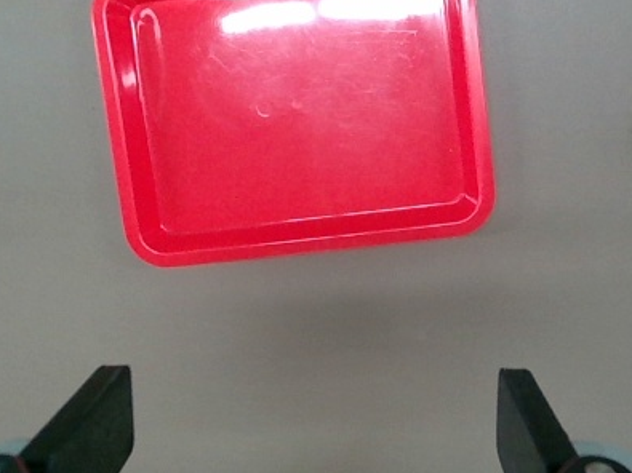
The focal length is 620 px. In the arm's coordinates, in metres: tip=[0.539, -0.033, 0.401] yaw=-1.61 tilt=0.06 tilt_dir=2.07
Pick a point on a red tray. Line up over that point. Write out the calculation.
Red tray: at (295, 93)
Going straight down, the gripper lands at: (368, 162)
Gap right in the image ≈ -0.067 m
Gap up in the image ≈ 0.063 m
Image right, in the arm's axes = (cos(yaw), sin(yaw)) = (cos(-1.61), sin(-1.61)) = (-0.039, -0.999)
Image up, in the arm's axes = (-sin(yaw), cos(yaw)) = (0.999, -0.039)
Move = gap right × image right + gap up × image up = -0.067 × (-0.039, -0.999) + 0.063 × (0.999, -0.039) = (0.066, 0.064) m
Target = tip + move = (0.539, -0.033) + (0.066, 0.064) = (0.605, 0.031) m
Distance to move = √(0.066² + 0.064²) = 0.092 m
Lined up already (within 0.02 m)? 0.092 ≥ 0.02, so no
